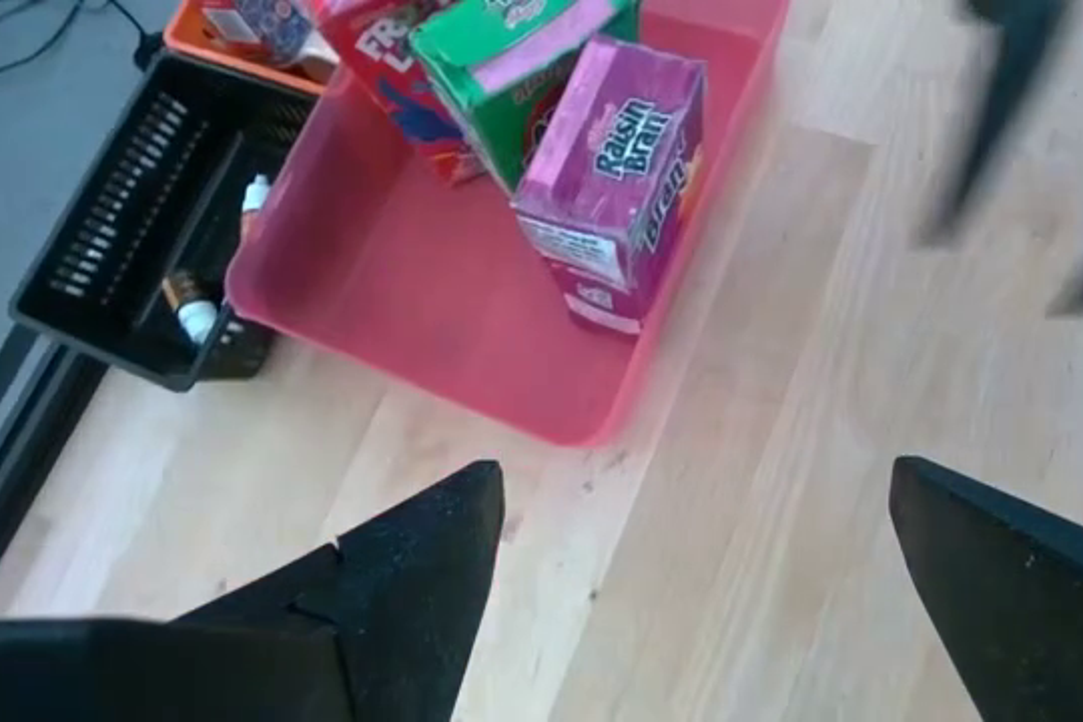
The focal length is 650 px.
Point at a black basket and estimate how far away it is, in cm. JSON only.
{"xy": [211, 123], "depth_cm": 36.0}
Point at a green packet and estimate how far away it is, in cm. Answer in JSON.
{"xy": [496, 47], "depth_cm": 22.2}
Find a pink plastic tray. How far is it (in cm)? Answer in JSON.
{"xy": [390, 269], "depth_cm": 34.6}
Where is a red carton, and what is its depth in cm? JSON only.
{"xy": [353, 29], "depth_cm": 24.5}
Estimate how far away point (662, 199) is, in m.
0.221
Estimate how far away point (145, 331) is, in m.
0.350
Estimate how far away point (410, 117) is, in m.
0.297
